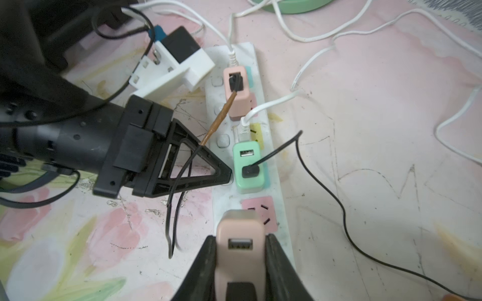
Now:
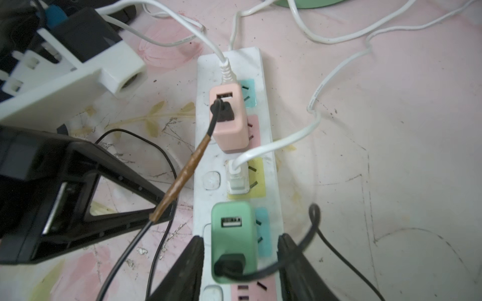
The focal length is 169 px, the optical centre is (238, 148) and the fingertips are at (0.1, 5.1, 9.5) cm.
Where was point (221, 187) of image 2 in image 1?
[230, 145]
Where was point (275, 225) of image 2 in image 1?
[271, 168]
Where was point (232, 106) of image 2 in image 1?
[243, 80]
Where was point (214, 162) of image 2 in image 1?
[224, 127]
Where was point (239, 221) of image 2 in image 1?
[252, 152]
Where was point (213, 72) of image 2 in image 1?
[216, 61]
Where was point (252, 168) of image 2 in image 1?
[253, 130]
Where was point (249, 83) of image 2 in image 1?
[246, 70]
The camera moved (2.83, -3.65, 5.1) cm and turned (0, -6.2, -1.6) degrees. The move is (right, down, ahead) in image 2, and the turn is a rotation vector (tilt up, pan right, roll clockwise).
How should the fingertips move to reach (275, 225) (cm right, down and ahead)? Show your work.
Match in image 1: (271, 168)
Lens distortion: small
With the camera's turn undone = (271, 168) rotated by (0, 6.2, 1.6) degrees = (290, 170)
Parallax in y = 170 - 225 = -55 px
Pixels from centre = 170 - 148 = 22 px
Depth = (focal length × move down - pixels from centre × move ahead) / parallax = (169 × (-3.65) - 22 × 5.1) / (-55) = (-616.85 - 112.2) / (-55) = -729.05 / (-55) = 13.3 cm
Right of the camera ≈ 2.9 cm
Down from the camera ≈ 5.7 cm
From the fingertips = (right, down, depth) - fingertips = (2.9, 5.7, 13.3) - (0.1, 5.1, 9.5) = (2.8, 0.6, 3.8) cm
Between the fingers? no
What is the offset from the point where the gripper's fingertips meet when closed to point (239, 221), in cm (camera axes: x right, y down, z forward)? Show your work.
Match in image 1: (252, 152)
Lens distortion: small
With the camera's turn undone = (252, 152) rotated by (0, 6.2, 1.6) degrees = (271, 153)
Parallax in y = 153 - 221 = -68 px
Pixels from centre = 153 - 148 = 5 px
Depth = (focal length × move down - pixels from centre × move ahead) / parallax = (169 × (-3.65) - 5 × 5.1) / (-68) = (-616.85 - 25.5) / (-68) = -642.35 / (-68) = 9.4 cm
Right of the camera ≈ 0.1 cm
Down from the camera ≈ 3.8 cm
From the fingertips = (right, down, depth) - fingertips = (0.1, 3.8, 9.4) - (0.1, 5.1, 9.5) = (0.0, -1.3, -0.1) cm
Between the fingers? maybe
